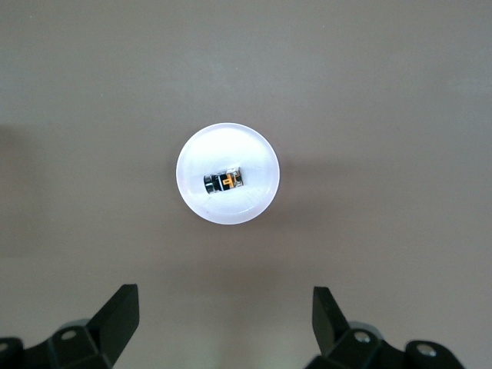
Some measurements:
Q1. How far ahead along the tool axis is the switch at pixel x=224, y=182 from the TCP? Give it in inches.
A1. 14.1 in.

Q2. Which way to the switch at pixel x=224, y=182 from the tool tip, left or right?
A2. Left.

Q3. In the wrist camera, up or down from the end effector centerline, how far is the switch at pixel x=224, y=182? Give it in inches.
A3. Up by 0.9 in.

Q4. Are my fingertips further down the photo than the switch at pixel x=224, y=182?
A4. Yes.

